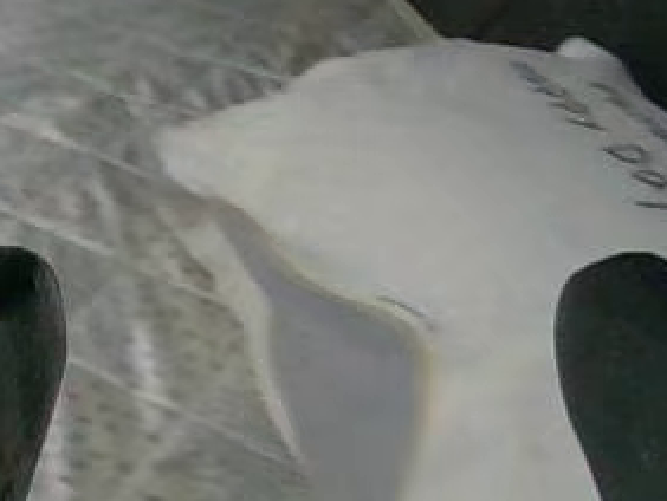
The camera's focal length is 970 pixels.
Euclidean distance the pillow @ (552, 223) to the spot at pixel (48, 230): 13.7 inches.
measured depth of the spot at pixel (183, 8): 35.6 inches.
depth reading for the pillow @ (552, 223): 17.7 inches.
the spot at pixel (467, 55) z-depth: 23.3 inches.
the spot at pixel (48, 230) range from camera: 25.1 inches.
the spot at pixel (526, 232) camera range: 17.7 inches.
depth reading for the spot at pixel (523, 320): 16.5 inches.
